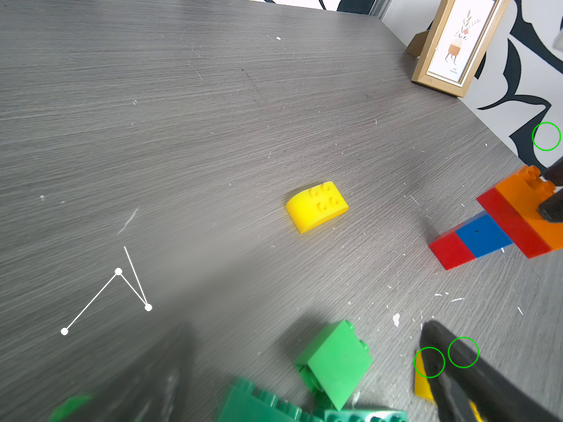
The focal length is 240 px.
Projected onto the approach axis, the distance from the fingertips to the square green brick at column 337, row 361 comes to 32 mm.
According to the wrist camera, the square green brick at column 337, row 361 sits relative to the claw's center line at 68 mm down.
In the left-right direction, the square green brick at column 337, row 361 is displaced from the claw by 22 mm to the right.
